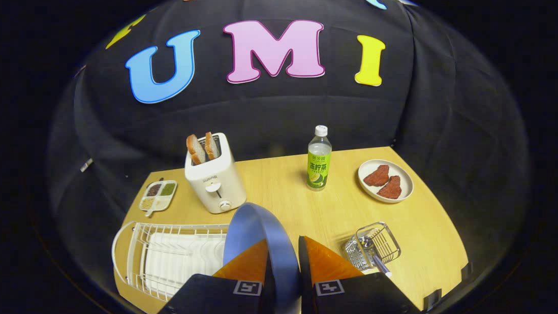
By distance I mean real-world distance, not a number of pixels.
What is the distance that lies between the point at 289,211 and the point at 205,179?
232 millimetres

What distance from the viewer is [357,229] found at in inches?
13.37

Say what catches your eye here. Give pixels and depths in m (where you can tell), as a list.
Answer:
- green-labelled bottle [318, 159]: 0.396 m
- small wire basket [375, 244]
- white wire dish rack [164, 256]
- white toaster [215, 182]: 0.346 m
- blue plate [254, 225]
- small divided tray [157, 195]: 0.444 m

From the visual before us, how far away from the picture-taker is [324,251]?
9.9 cm

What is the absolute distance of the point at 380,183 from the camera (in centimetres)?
44.2

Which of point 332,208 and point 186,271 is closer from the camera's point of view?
point 186,271

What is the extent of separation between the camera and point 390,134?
0.769m

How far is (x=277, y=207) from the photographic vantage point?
1.405 ft

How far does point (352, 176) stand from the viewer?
0.505m

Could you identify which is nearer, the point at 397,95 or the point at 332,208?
the point at 332,208

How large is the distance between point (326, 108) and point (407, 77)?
1.789 ft

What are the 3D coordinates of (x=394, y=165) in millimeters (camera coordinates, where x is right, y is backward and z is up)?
(413, -497, -27)

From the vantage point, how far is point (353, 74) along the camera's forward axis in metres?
0.535

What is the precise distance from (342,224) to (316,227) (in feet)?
0.224

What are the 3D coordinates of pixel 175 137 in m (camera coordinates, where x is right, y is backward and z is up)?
(-0.402, -0.555, 0.096)

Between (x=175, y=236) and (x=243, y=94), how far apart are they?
1.740 ft

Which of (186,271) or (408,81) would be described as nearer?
(186,271)

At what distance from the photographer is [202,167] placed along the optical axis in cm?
34.0
